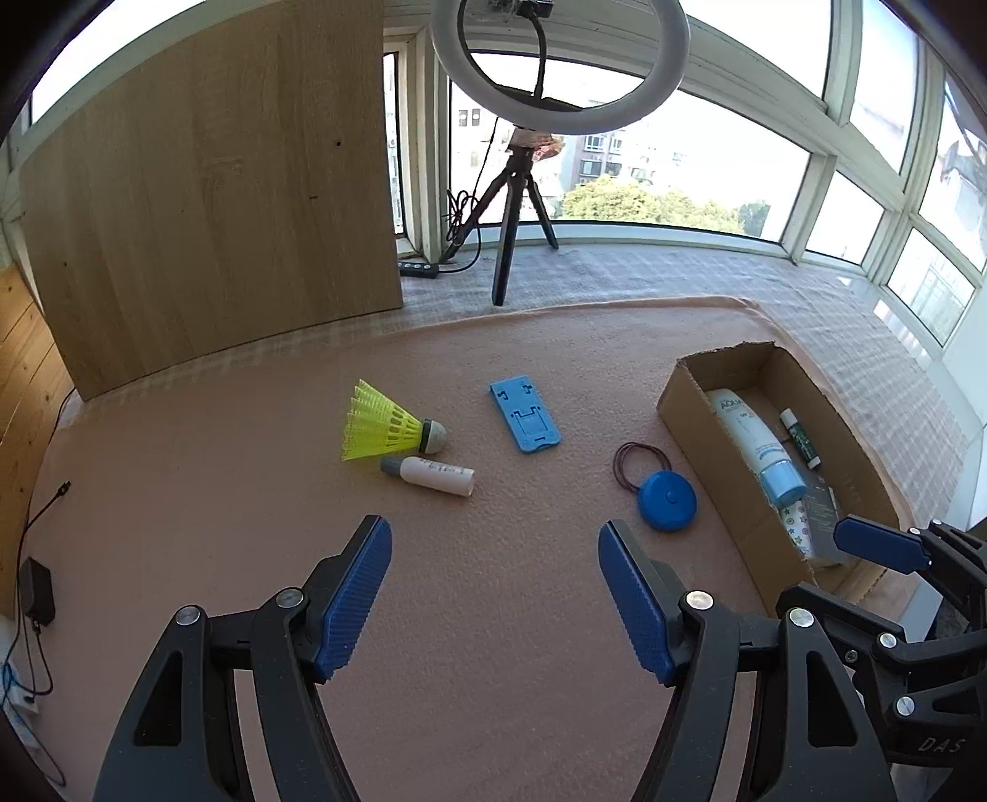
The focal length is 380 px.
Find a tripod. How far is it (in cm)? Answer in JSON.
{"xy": [512, 207], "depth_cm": 39.9}
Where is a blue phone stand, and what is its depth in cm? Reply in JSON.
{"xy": [525, 415], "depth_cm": 32.5}
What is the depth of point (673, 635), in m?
0.07
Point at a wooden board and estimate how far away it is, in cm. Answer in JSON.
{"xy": [210, 204], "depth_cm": 27.1}
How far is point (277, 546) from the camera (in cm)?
24.4
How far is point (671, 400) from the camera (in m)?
0.31
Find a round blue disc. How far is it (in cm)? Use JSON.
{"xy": [668, 508], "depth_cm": 26.5}
